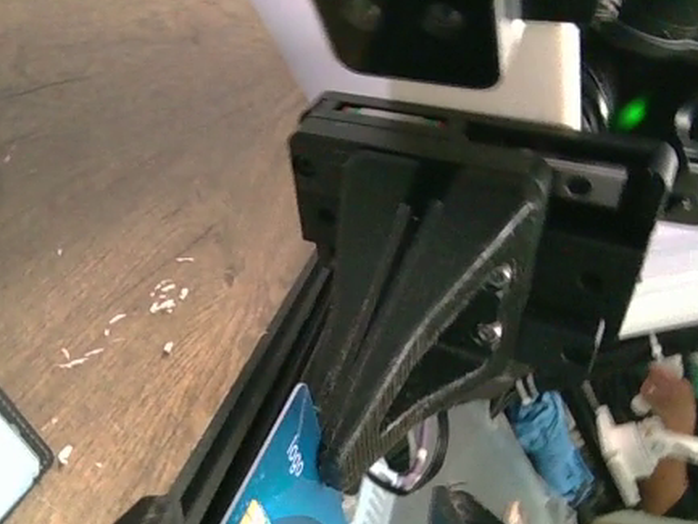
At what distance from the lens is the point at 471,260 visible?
14.5 centimetres

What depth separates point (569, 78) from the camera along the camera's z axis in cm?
16.4

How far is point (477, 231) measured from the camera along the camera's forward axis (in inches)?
5.83

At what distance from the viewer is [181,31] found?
0.491 meters

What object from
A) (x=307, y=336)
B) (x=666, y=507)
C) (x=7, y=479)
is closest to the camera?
(x=7, y=479)

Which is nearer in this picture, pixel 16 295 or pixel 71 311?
pixel 16 295

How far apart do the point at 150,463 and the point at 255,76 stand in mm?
389

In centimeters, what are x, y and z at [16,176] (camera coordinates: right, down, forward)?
(-15.8, -4.1, 29.1)

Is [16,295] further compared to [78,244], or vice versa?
[78,244]

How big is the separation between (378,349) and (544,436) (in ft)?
2.640

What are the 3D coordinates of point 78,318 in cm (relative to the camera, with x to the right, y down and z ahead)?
(-12.9, 2.7, 29.0)

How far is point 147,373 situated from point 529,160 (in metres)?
0.231

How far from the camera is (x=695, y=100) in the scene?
0.752 feet

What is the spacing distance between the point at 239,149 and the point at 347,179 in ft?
1.158

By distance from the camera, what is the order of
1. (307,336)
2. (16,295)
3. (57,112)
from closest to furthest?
(16,295) < (57,112) < (307,336)

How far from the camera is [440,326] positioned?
14.5 cm

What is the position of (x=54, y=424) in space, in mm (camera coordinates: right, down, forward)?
(-125, 69, 255)

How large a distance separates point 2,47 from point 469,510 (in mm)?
336

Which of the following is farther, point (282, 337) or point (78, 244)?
point (282, 337)

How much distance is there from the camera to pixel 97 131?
356 millimetres

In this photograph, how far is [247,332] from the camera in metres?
0.409

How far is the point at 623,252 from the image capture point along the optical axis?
16.8 centimetres

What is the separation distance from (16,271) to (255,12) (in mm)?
452
